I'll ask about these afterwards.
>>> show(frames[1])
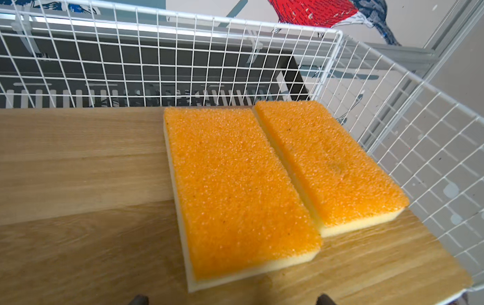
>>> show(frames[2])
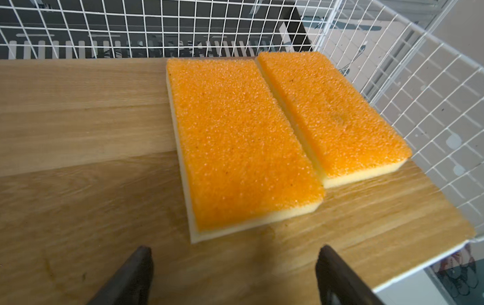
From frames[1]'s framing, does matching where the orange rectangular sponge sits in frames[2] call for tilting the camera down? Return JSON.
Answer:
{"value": "yes"}
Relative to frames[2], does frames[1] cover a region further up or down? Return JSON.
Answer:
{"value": "up"}
